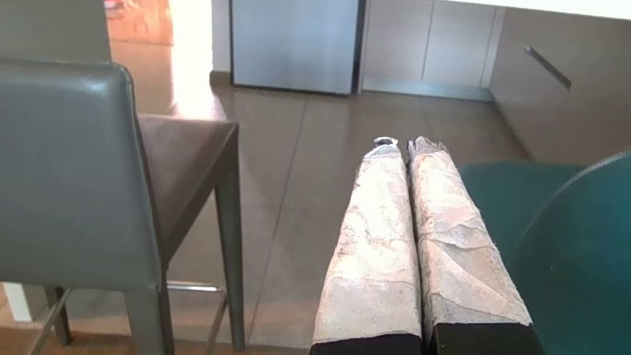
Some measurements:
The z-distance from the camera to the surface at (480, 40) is 262cm.
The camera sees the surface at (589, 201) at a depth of 40cm.
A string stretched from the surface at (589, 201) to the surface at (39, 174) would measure 51cm.
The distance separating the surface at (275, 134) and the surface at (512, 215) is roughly 172cm.
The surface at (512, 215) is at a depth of 66cm.
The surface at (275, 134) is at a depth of 230cm.
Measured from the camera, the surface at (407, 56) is 270cm away.
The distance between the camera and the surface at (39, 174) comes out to 54cm.
